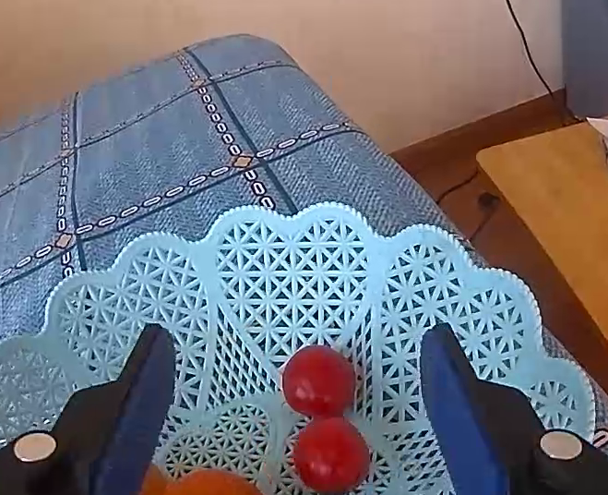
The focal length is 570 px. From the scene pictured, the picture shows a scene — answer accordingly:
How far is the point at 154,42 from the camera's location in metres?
1.11

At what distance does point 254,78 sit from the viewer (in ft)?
1.45

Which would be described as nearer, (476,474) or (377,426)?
(476,474)

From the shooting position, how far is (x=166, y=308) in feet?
0.79

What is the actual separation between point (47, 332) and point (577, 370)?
0.20 meters

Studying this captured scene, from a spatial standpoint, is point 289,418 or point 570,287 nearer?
point 289,418

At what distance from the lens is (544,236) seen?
0.85 meters

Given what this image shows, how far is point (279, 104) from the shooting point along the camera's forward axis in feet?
1.33

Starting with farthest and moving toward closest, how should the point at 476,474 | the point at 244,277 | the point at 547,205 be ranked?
the point at 547,205, the point at 244,277, the point at 476,474

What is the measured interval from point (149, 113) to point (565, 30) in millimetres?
1317

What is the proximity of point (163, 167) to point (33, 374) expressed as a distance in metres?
0.20

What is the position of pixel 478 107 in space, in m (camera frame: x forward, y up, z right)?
(1.454, 0.372, 0.475)

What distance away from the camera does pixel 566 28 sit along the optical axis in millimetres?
1322

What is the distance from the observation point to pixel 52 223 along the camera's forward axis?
0.36 metres

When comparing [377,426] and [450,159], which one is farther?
[450,159]

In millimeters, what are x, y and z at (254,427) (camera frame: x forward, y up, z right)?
(222, -73, -20)

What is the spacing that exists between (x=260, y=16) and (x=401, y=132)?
1.616 feet

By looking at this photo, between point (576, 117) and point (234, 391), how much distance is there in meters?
1.55

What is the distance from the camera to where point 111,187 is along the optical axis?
0.37 metres

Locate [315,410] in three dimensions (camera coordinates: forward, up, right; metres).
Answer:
(0.207, -0.061, 0.004)

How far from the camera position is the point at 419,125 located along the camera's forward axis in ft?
4.71

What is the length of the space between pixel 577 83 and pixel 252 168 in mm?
1369

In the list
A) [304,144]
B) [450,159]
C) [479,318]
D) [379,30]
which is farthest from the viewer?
[450,159]
